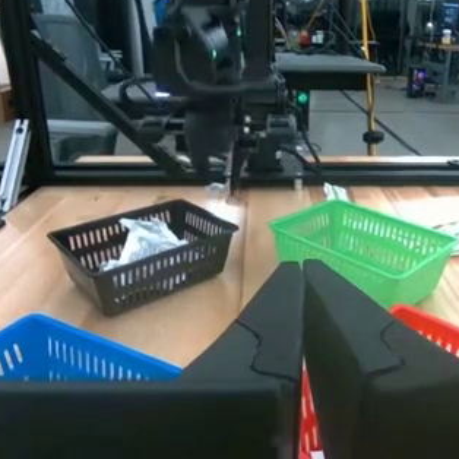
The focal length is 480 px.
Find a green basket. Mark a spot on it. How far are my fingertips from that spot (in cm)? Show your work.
Where the fingertips would meet: at (308, 278), depth ≈ 10.9 cm
Green basket: at (388, 253), depth ≈ 50.4 cm
Forward = object depth - fingertip depth = 50.4 - 10.9 = 39.5 cm
Right of the fingertips ≈ 12.3 cm
Down from the fingertips ≈ 4.1 cm
Distance = sqrt(forward^2 + right^2 + down^2) = sqrt(39.5^2 + 12.3^2 + 4.1^2) = 41.6 cm
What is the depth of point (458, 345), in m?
0.316
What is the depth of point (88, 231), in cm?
48.6
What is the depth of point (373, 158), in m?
0.887
